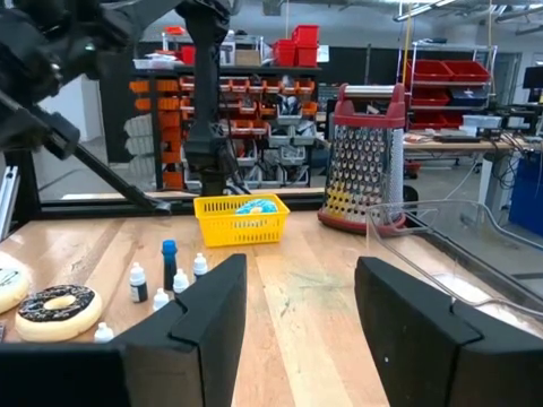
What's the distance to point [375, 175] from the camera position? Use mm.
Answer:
632 mm.
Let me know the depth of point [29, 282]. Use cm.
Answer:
47.7 cm.
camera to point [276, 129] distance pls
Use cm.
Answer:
230.0 cm.
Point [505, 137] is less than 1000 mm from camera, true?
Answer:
No.
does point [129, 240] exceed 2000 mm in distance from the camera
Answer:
No.
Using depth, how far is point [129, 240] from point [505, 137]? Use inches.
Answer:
110.2 in.
